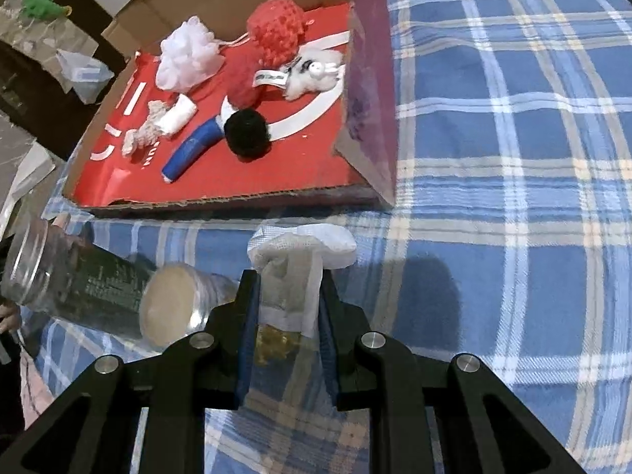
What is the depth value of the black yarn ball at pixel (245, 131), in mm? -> 226
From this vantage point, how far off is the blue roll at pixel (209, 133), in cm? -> 26.9
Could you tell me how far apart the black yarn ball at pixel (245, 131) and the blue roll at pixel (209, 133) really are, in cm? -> 5.8
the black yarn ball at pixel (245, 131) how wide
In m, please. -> 0.033
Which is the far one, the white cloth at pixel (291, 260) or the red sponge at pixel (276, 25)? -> red sponge
